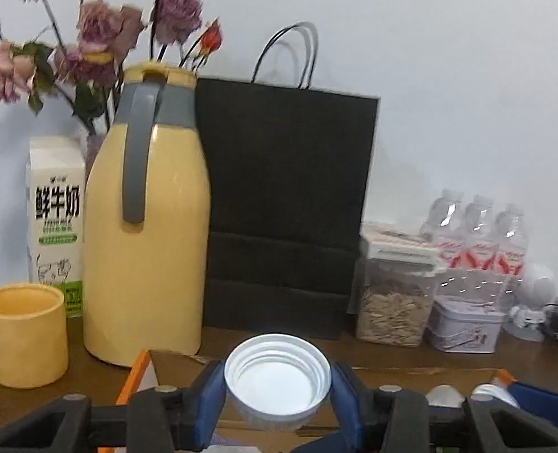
**Question:** Is the point at (x=260, y=440) further back in the scene than the point at (x=143, y=325)?
**Answer:** No

**Question:** Is the point at (x=155, y=180) further back in the scene than the point at (x=477, y=365)?
**Answer:** No

**Question:** Is the point at (x=3, y=420) further back in the scene than the point at (x=507, y=193)?
**Answer:** No

